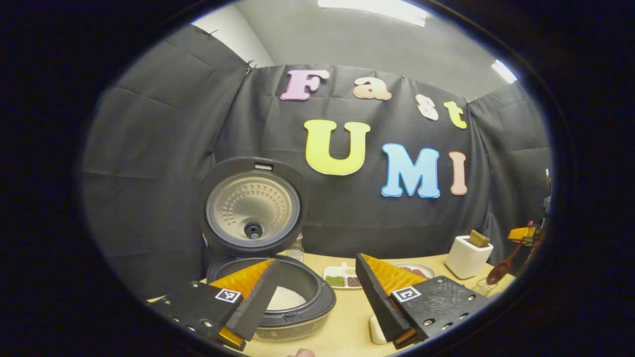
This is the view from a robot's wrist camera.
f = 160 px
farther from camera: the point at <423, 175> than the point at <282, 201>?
Yes.
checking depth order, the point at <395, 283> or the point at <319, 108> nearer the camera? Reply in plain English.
Of the point at <395, 283> and the point at <319, 108>, the camera is closer to the point at <395, 283>.
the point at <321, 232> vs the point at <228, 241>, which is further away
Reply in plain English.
Seen from the camera, of the point at <321, 232> and the point at <228, 241> the further one is the point at <321, 232>.
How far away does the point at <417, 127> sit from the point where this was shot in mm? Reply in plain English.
Along the camera's viewing axis, the point at <417, 127> is 788mm out.
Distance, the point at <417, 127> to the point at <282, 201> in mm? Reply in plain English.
As the crow flies, the point at <417, 127> to the point at <282, 201> is 919mm.
